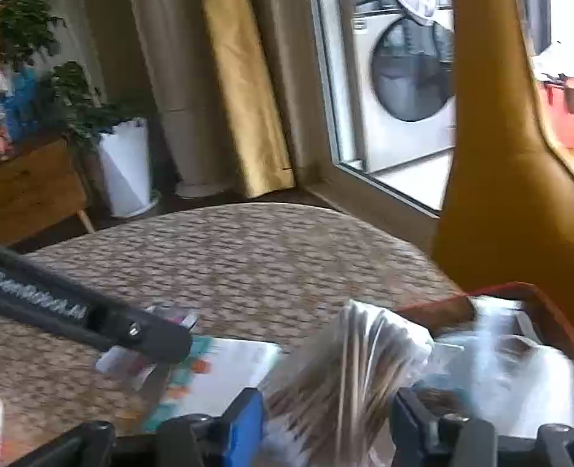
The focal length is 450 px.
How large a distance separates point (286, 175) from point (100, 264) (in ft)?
4.071

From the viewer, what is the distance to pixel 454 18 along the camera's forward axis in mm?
649

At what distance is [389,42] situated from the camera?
66.39 inches

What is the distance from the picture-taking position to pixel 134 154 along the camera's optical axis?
1821mm

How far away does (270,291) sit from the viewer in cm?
50.1

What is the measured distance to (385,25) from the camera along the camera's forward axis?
1.643 meters

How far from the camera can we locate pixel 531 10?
2052 millimetres

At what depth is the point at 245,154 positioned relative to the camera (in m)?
1.709

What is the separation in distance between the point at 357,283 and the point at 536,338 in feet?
0.730

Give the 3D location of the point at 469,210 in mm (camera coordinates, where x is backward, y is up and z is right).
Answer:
(-739, 44, 309)

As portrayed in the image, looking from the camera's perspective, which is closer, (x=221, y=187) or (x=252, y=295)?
(x=252, y=295)

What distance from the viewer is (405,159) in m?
1.959

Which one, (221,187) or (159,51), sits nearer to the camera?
(159,51)

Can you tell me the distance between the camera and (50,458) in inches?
2.83

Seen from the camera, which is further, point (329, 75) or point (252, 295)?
point (329, 75)

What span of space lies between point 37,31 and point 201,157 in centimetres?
89.0

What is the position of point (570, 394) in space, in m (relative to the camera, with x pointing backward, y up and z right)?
(-0.227, -0.094, 0.172)

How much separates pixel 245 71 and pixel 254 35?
0.451ft

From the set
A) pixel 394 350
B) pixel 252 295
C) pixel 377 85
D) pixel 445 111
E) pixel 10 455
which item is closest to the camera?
pixel 394 350

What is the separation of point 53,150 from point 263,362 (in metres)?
1.597

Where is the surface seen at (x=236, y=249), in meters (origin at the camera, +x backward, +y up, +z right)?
(-0.592, -0.020, -0.066)

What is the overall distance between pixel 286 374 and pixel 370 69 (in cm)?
173.2

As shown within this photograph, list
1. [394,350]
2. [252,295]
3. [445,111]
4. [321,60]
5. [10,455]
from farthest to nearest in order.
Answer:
1. [445,111]
2. [321,60]
3. [252,295]
4. [10,455]
5. [394,350]
